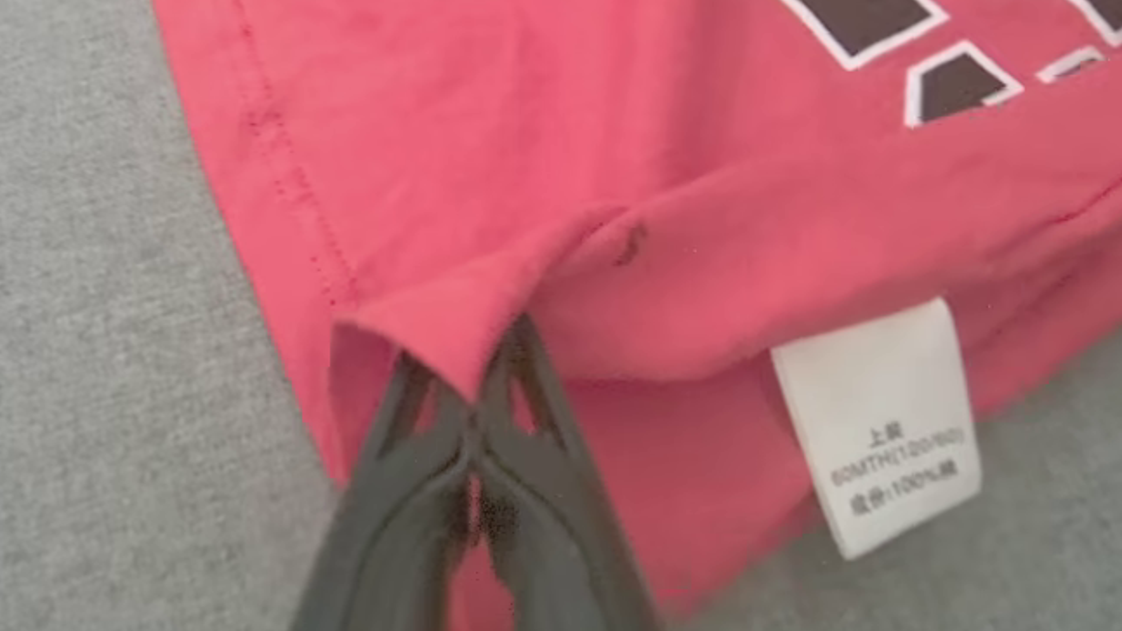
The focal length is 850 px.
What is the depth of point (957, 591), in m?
0.133
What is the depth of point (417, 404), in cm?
8.5
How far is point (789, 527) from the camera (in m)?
0.134
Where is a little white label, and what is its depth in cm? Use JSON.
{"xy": [874, 385], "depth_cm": 12.4}
